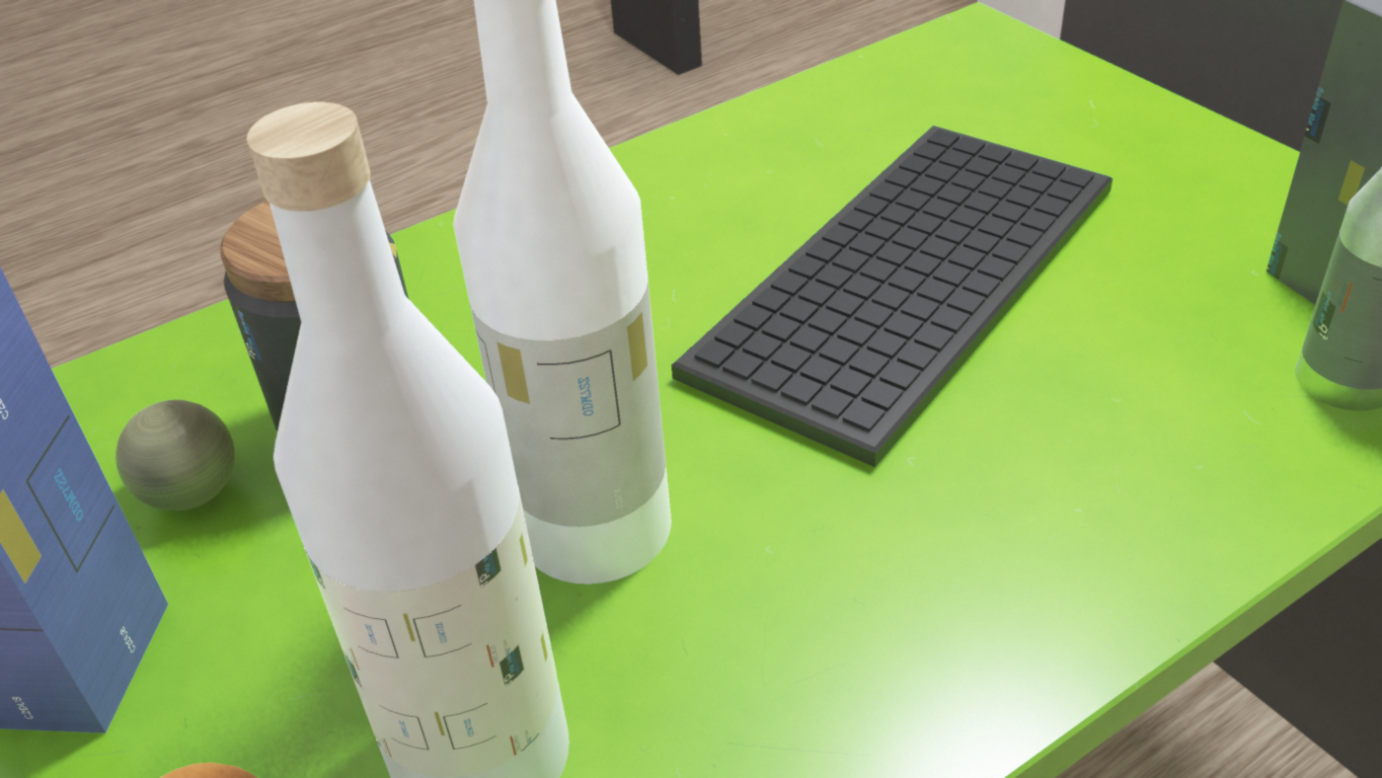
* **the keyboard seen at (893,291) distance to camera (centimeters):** 75.5
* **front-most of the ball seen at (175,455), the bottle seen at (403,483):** bottle
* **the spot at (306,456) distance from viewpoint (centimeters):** 40.8
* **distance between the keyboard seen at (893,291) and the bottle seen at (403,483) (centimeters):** 41.4
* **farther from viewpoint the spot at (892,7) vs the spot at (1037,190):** spot at (892,7)
